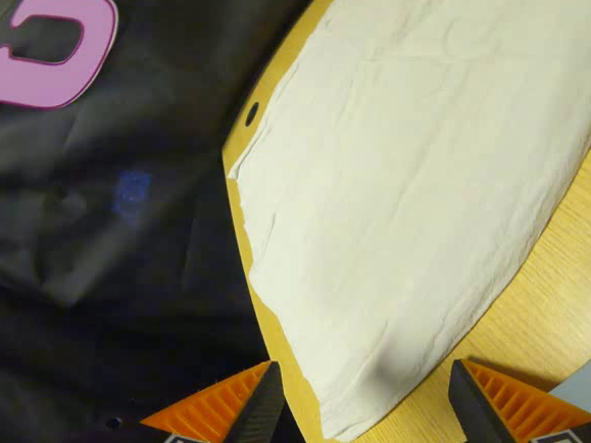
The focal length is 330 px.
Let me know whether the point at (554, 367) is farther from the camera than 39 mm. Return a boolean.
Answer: True
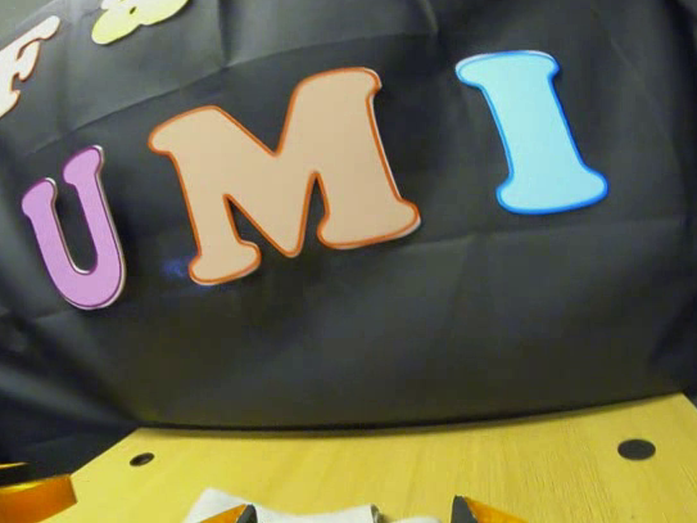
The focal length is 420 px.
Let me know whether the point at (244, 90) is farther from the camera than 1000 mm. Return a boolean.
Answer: False
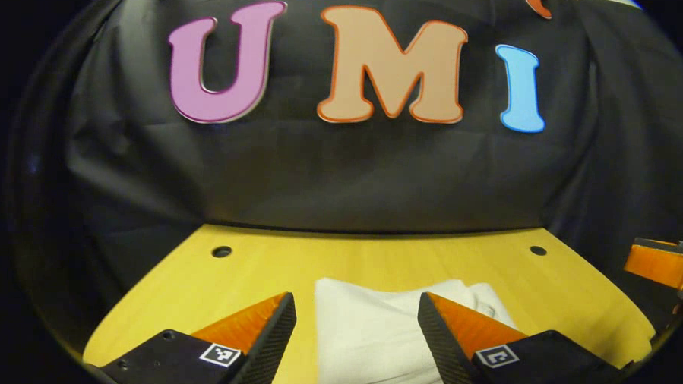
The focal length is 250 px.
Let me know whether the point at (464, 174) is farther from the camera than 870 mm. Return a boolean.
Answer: False
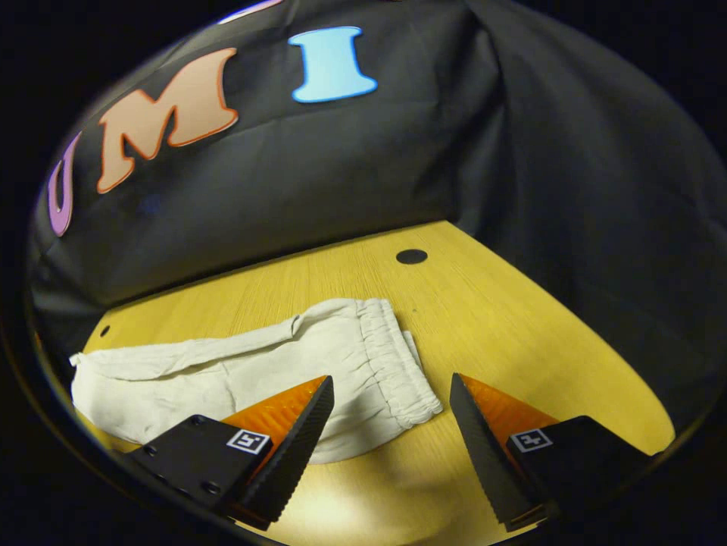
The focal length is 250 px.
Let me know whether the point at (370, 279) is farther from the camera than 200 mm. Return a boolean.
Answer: True
